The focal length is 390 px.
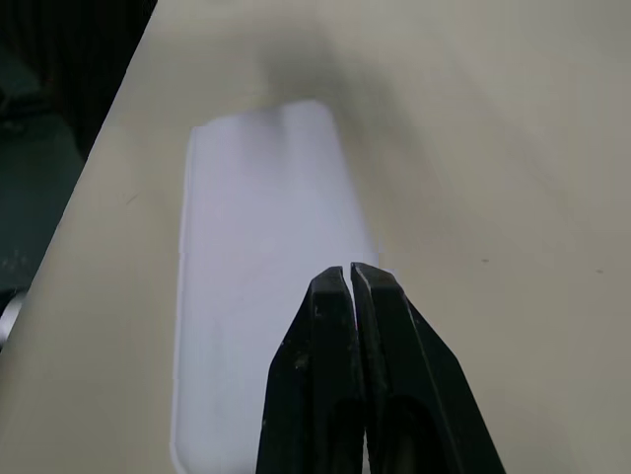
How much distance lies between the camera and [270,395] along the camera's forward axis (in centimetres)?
6.1

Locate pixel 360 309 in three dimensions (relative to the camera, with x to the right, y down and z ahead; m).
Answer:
(0.009, 0.014, 0.075)

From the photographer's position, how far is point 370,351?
0.066 meters

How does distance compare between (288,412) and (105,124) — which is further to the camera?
(105,124)

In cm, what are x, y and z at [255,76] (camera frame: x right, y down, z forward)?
(-4.4, -12.6, 30.6)

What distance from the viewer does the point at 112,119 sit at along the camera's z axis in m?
0.294

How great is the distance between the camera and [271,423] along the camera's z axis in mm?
57

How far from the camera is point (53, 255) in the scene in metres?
0.217

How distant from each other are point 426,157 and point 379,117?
47 millimetres

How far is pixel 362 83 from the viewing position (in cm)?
28.1

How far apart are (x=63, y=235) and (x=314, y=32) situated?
0.258 meters

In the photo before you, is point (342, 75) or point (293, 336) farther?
point (342, 75)

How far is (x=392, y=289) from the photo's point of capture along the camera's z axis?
0.251 ft

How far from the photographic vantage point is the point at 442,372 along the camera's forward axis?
62mm

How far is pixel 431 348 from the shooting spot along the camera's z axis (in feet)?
0.214

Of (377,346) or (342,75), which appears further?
(342,75)

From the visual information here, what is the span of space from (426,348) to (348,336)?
1.3cm

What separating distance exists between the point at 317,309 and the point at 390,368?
17mm

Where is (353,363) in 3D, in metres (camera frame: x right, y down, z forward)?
(0.007, 0.020, 0.062)
